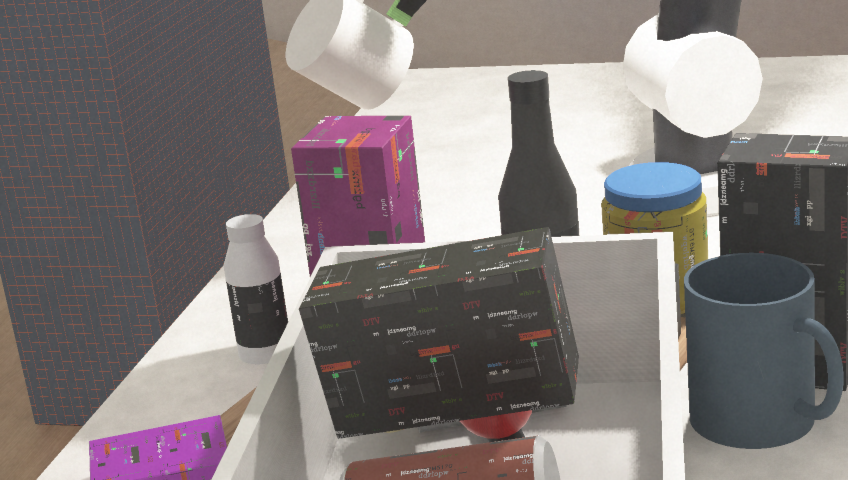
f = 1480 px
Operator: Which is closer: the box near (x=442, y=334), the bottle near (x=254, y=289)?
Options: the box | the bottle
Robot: the box
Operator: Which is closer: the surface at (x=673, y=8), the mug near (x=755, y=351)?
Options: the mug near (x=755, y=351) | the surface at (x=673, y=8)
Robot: the mug near (x=755, y=351)
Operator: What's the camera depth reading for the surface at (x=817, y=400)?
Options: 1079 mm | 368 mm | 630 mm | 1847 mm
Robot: 1079 mm
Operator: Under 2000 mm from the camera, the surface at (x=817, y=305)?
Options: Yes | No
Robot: Yes
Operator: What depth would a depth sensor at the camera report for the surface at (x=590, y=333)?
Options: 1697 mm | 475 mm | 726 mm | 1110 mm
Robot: 1110 mm
